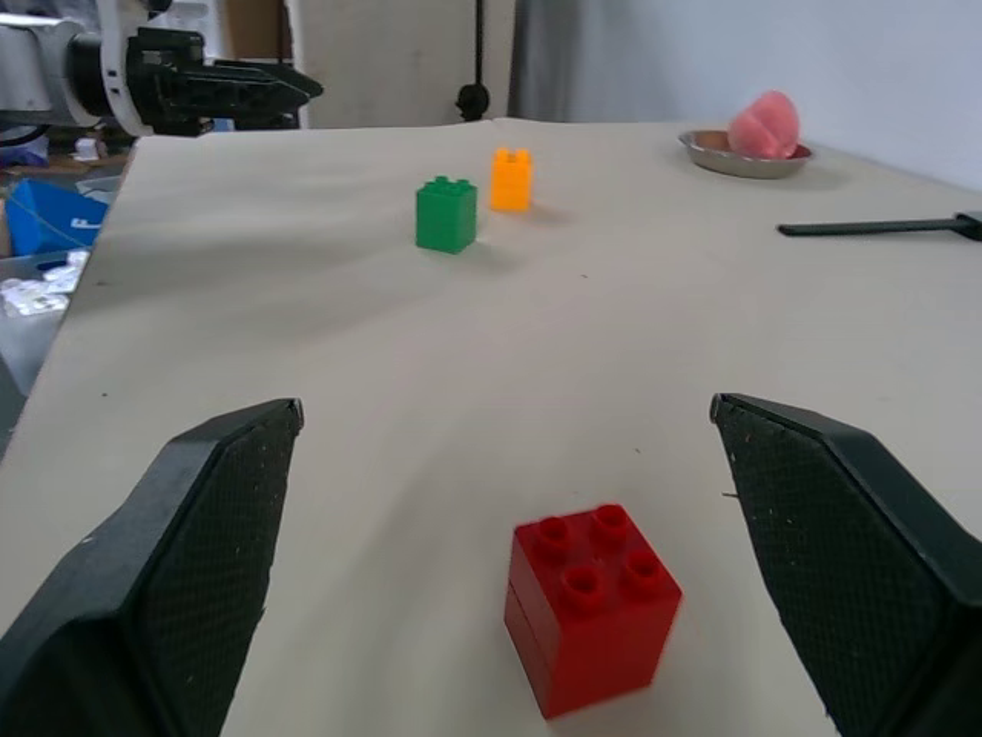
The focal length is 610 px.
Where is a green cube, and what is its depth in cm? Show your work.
Location: (445, 203)
Opposite edges: (446, 177), (446, 252)
Size in pixels = 252 - 177 = 75 px
Physical size ≈ 5.0 cm
Depth = focal length × physical size / size in pixels = 610 × 5.0 / 75 = 40.7 cm
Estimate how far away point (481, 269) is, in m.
0.386
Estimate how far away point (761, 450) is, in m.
0.089
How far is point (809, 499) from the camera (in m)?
0.076
